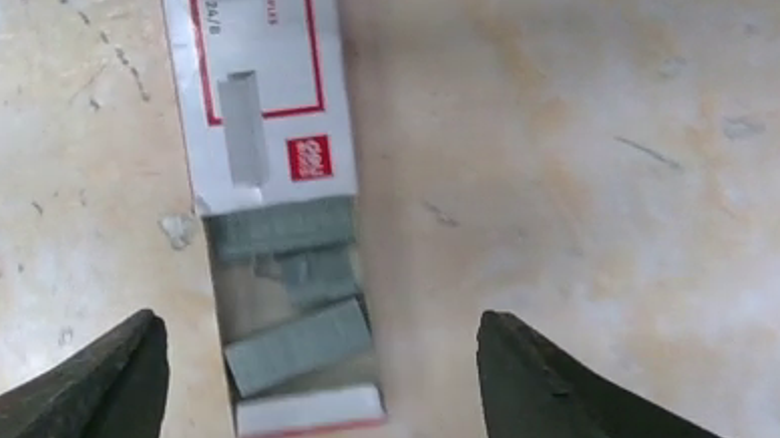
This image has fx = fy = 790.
**Check: the small red-and-white box seen at (x=270, y=63) lies to the left of the end effector? (yes/no)**
Yes.

**Give the horizontal offset in the image from the fingertips to the staples seen at (x=298, y=342). I need it in centimeters.**
Left by 0.8 cm.

**what is distance of the staples seen at (x=298, y=342) to the camera
I need it in centimeters.**
Roughly 19.3 cm.

**how far ahead along the gripper direction is the small red-and-white box seen at (x=270, y=63)
I need it in centimeters.**
Roughly 6.0 cm.

